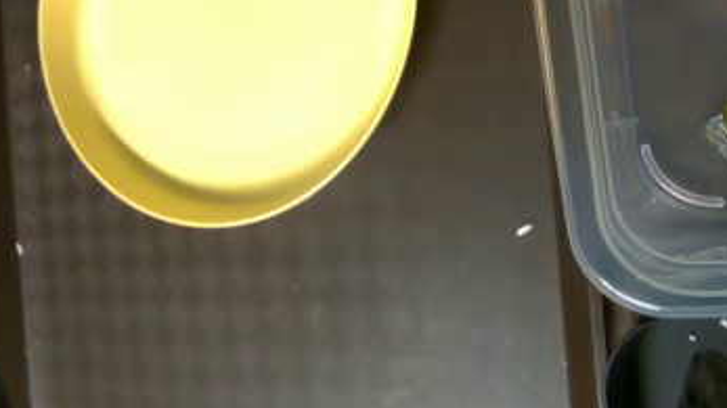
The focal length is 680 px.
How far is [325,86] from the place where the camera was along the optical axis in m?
0.278

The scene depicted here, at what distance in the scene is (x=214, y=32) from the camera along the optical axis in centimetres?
29.5

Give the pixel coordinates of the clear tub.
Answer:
[612,65]

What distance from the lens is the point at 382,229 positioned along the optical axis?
0.276 meters

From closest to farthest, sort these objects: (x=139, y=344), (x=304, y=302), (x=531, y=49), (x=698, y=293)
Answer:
1. (x=698, y=293)
2. (x=531, y=49)
3. (x=304, y=302)
4. (x=139, y=344)

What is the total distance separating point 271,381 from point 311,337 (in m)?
0.029

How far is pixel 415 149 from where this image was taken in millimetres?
269

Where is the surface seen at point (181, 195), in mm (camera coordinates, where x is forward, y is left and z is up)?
(302, 82, 4)

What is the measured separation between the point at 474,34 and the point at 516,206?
0.067 m

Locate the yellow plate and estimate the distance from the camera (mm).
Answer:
[227,3], 292 mm

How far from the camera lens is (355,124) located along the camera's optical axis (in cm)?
27.2

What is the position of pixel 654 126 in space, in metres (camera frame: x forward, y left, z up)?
(0.236, -0.099, 0.027)

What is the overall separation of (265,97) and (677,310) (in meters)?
0.193

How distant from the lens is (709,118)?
22.9 cm

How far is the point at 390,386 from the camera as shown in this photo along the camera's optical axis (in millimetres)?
280

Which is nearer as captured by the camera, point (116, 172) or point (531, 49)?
point (531, 49)

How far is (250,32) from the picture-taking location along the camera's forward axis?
0.950 ft

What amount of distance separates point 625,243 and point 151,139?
0.225 metres

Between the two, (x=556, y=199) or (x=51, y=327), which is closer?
(x=556, y=199)
